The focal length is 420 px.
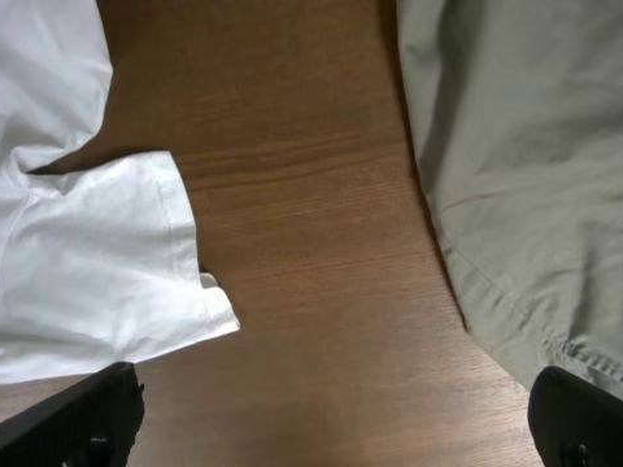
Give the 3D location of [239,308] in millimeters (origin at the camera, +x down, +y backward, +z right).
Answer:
(60, -340, -57)

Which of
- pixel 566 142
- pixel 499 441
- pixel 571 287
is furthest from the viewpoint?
pixel 499 441

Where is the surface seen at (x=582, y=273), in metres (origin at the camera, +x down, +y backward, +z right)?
(0.030, -0.301, 0.202)

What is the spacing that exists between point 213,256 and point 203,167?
0.07m

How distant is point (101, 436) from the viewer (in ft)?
0.27

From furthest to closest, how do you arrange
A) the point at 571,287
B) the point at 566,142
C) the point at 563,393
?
the point at 571,287, the point at 566,142, the point at 563,393

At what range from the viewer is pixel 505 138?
0.28 meters

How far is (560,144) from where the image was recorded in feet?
0.90

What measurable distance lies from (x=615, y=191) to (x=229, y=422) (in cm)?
34.8

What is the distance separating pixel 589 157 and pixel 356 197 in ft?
0.53

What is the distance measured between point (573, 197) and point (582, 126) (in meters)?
0.05

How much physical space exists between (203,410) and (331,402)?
10.9 centimetres

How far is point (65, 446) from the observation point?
72 millimetres

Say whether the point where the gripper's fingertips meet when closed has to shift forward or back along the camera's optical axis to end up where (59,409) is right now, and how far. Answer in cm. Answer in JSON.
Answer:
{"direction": "back", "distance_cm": 2.3}

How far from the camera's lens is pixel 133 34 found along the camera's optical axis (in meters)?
0.31

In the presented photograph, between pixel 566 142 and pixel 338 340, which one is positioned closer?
pixel 566 142

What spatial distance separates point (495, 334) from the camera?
1.025 ft

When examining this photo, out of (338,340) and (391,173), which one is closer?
(391,173)

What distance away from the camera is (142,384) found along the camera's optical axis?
1.184 feet

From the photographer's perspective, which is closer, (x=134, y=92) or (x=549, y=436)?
(x=549, y=436)

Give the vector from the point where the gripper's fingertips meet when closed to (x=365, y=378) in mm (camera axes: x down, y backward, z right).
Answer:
(84, -247, 39)

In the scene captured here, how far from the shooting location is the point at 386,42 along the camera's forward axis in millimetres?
294

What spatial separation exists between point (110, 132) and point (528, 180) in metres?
0.31

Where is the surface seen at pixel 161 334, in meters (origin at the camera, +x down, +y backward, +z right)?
(0.082, -0.350, -0.122)

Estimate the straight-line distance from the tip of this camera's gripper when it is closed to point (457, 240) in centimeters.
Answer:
22.5

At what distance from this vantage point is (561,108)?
0.27 meters

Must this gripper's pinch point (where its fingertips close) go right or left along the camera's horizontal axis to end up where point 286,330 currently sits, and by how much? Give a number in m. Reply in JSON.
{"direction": "left", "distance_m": 0.025}
